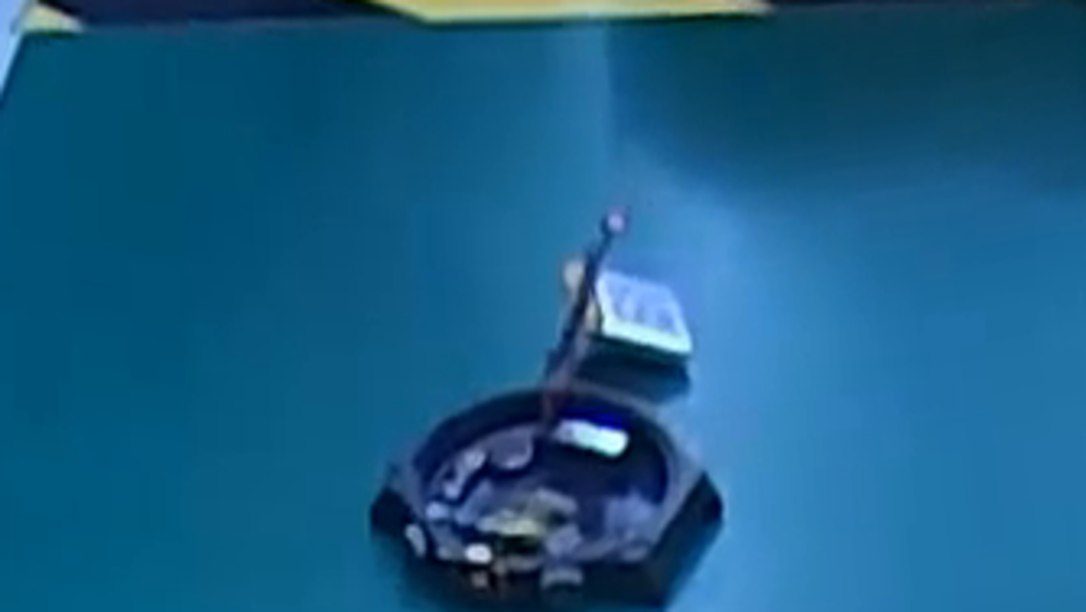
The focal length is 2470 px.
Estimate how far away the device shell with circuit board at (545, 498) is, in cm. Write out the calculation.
Opposite edges: (369, 508), (720, 491)
Real size ≈ 6.1 cm
Apparent size = √((720 − 369)² + (508 − 491)²) = 351 px
Distance from the camera = focal length × real size / apparent size = 2470 × 6.1 / 351 = 42.9 cm
